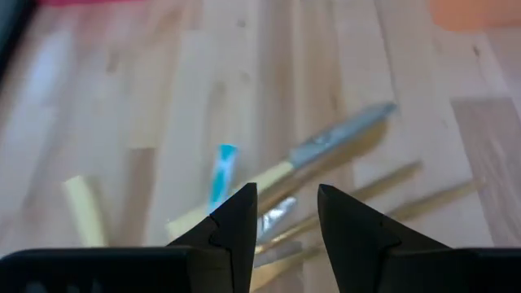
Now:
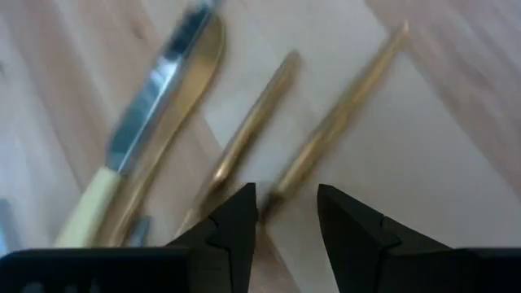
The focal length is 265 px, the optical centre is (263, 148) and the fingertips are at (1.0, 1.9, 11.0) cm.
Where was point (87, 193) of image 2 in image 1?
[270, 168]
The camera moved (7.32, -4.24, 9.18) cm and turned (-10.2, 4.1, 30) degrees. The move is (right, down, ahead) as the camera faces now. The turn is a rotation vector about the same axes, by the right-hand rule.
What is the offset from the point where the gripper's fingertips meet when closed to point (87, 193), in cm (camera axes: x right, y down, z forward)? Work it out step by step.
Same point in image 1: (270, 168)
Lens distortion: small
Corrected for the turn = (270, 168) rotated by (10.2, -4.1, -30) degrees = (249, 121)
Shift in x = 249 - 87 = 162 px
Pixels from centre = 249 - 263 = -14 px
Depth = (focal length * move right - pixels from centre * move ahead) / shift = (265 * 7.32 - (-14) * 9.18) / 162 = (1939.8 - (-128.52)) / 162 = 2068.32 / 162 = 12.8 cm
Right of the camera = (x - centre x) * depth / focal length = (87 - 263) * 12.8 / 265 = -8.5 cm
Down from the camera = (y - centre y) * depth / focal length = (193 - 148) * 12.8 / 265 = 2.2 cm
Offset = (right, down, depth) - fingertips = (-8.5, 2.2, 12.8) - (1.0, 1.9, 11.0) = (-9.5, 0.3, 1.8) cm
Would closing now pinch that exact spot? no
